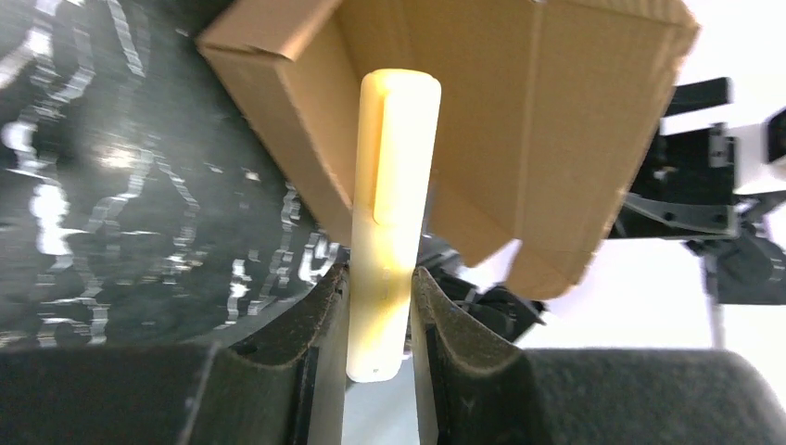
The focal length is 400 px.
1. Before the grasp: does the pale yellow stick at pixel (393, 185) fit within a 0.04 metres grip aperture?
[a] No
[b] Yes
[b]
